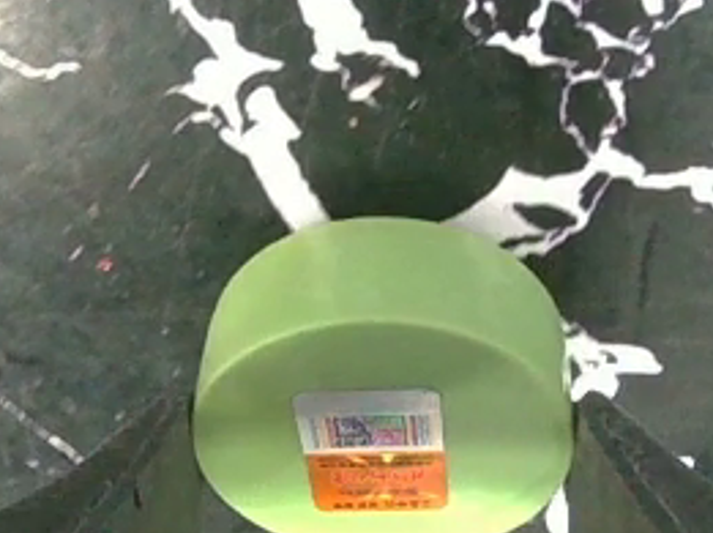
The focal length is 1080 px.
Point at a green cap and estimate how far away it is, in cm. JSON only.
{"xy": [381, 389], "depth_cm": 12.9}
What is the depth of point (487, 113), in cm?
12.9
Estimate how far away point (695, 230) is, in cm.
14.0
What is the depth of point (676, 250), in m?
0.143
